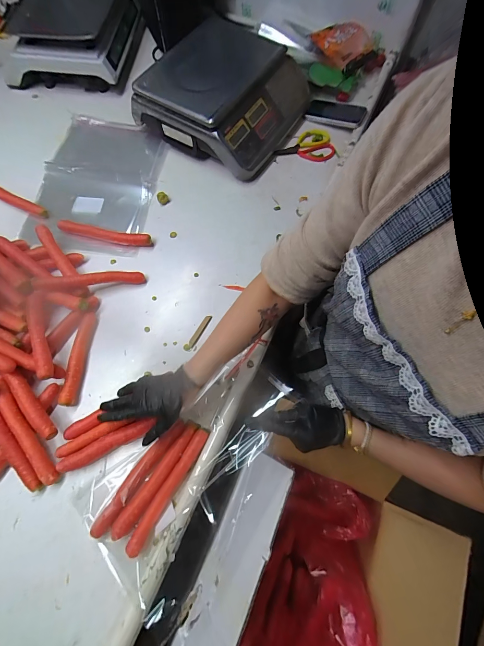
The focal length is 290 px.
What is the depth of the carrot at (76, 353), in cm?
54.1
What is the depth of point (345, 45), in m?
0.795
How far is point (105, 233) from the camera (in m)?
0.623
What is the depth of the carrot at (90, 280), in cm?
56.0
